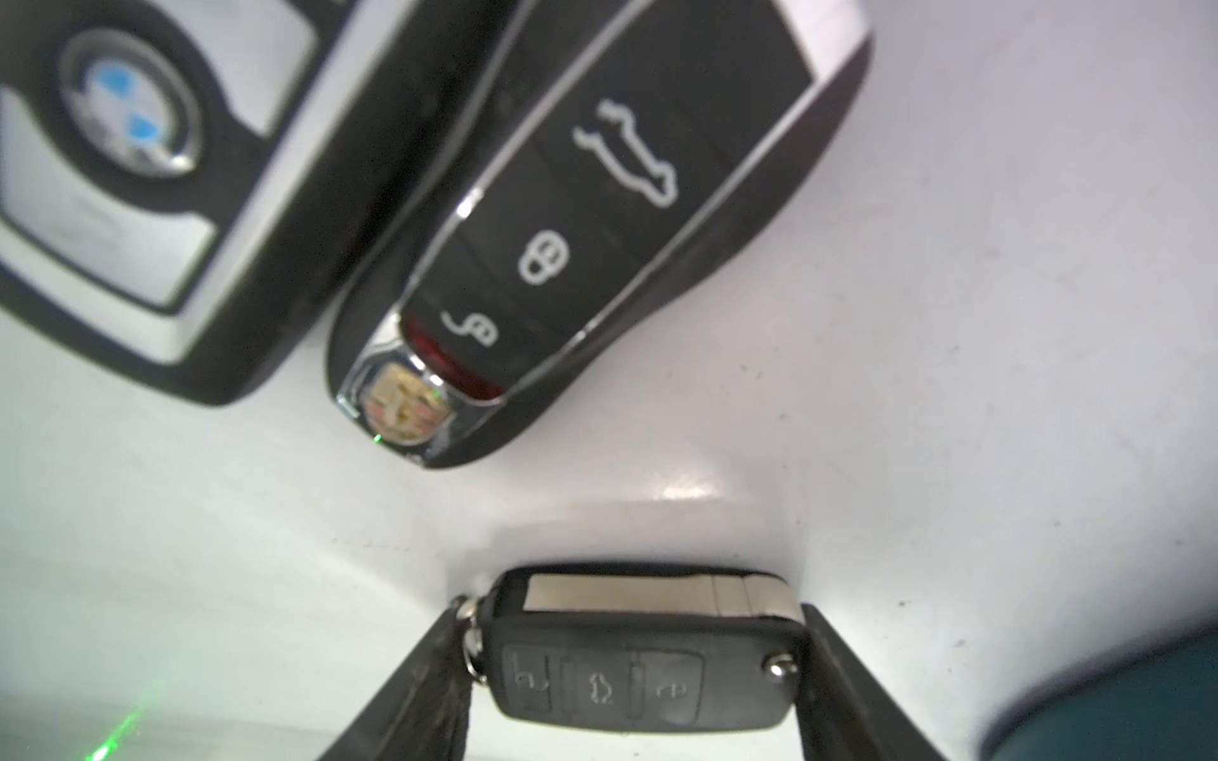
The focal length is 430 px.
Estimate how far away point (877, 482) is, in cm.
8.1
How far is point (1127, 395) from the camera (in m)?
0.073
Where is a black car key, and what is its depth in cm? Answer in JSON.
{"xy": [661, 117], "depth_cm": 4.1}
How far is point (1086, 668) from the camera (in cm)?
11.1
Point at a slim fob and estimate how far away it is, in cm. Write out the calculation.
Location: (661, 648)
Edge pixels: (481, 647), (807, 650)
Size in pixels = √((807 − 481)² + (650 − 647)²) = 326 px
Real size ≈ 6.0 cm
Distance = focal length × real size ÷ size in pixels = 430 × 6.0 ÷ 326 = 7.9 cm
